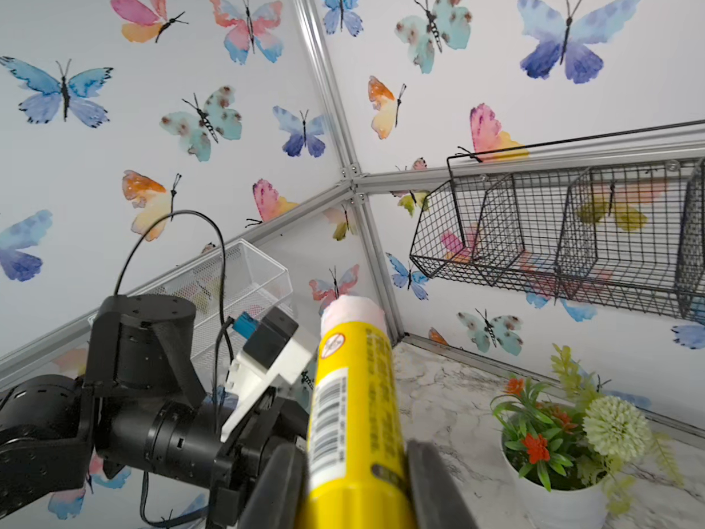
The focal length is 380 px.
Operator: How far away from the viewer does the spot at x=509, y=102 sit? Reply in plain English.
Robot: About 57.6cm.
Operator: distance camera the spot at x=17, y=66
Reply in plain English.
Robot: 52.2cm, roughly.
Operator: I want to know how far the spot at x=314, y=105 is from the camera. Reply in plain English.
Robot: It's about 81.8cm away.
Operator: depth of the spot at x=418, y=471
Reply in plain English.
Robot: The camera is 7.5cm from the spot at x=418, y=471.
